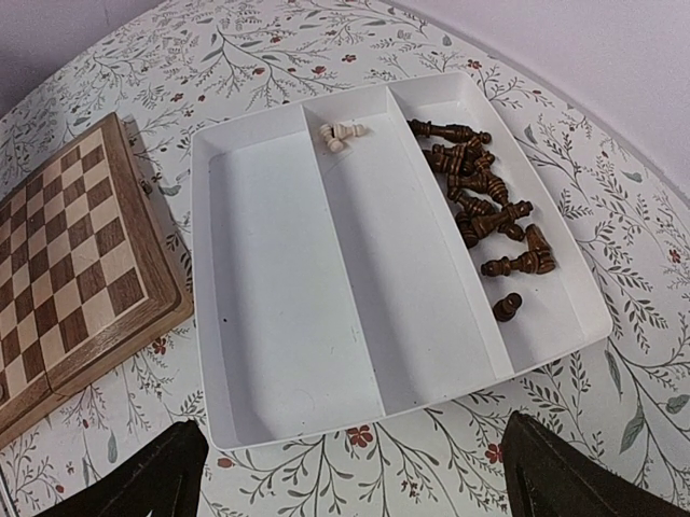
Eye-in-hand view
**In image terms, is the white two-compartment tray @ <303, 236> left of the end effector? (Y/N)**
Y

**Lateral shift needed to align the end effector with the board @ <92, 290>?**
20.8 cm to the left

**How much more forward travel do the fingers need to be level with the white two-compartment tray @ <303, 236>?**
around 20.0 cm

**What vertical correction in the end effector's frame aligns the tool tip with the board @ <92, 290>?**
4.4 cm down

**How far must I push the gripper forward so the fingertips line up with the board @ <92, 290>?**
around 15.3 cm

